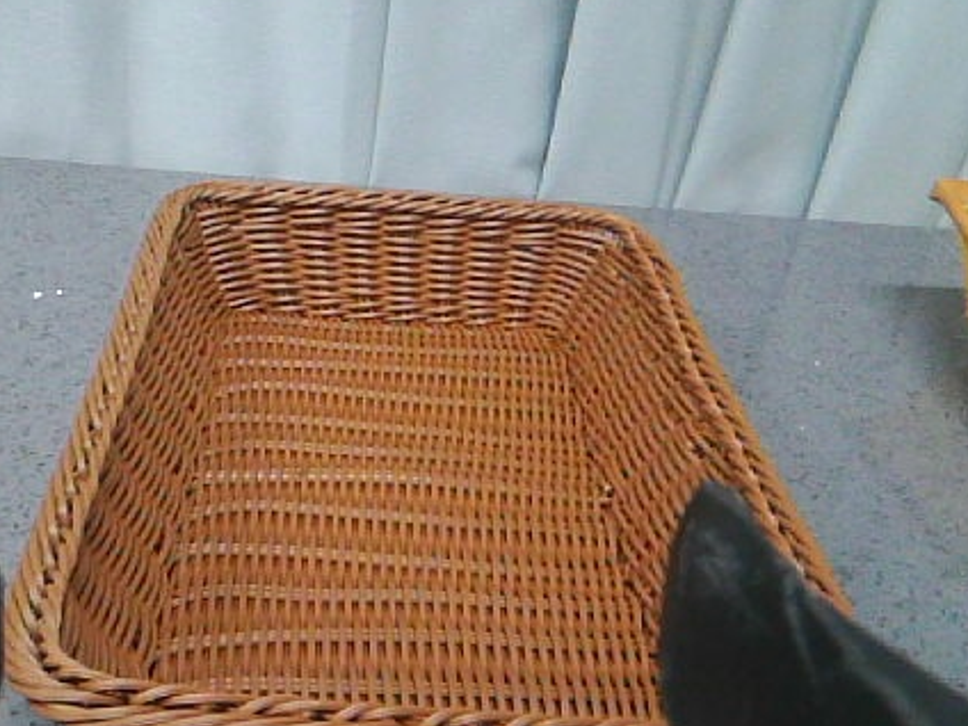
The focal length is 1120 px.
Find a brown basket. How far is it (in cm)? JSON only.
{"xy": [396, 437], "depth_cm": 48.4}
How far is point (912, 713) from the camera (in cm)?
7.5
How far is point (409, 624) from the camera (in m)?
0.389
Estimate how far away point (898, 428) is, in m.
0.550
